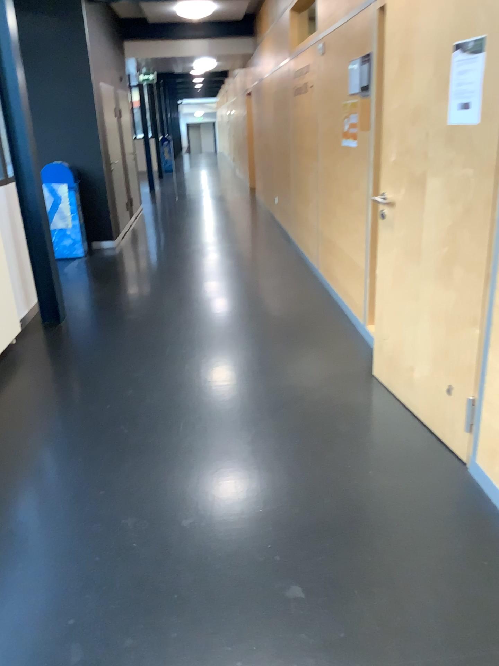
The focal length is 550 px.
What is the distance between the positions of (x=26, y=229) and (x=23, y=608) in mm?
3245

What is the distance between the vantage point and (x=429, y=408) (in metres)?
2.68

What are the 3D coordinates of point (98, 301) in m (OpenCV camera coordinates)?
(-1.26, -0.20, 4.66)

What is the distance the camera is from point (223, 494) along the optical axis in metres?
2.29

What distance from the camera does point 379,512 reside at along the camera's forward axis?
213 centimetres

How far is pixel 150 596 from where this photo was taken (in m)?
1.80

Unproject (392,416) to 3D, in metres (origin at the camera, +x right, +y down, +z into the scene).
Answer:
(0.74, 0.47, 2.83)

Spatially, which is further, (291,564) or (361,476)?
(361,476)

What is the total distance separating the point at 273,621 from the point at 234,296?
338 cm

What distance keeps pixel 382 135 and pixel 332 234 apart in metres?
1.70

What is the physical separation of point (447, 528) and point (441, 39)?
190cm

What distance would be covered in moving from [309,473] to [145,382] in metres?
1.30

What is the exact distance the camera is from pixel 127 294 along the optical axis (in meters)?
4.84

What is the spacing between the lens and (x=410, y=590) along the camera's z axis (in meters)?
1.78

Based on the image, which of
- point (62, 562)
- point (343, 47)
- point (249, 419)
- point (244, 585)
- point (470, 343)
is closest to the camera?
point (244, 585)

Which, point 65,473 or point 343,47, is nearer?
point 65,473

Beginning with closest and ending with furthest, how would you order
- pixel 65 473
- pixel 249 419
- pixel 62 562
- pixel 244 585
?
pixel 244 585, pixel 62 562, pixel 65 473, pixel 249 419

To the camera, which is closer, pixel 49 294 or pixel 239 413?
pixel 239 413

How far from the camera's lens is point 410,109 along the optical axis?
2.52 m

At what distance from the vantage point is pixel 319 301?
15.5ft

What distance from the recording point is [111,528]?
212cm

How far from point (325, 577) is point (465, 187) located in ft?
5.07

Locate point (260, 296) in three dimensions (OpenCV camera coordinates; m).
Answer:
(0.10, -0.26, 4.83)
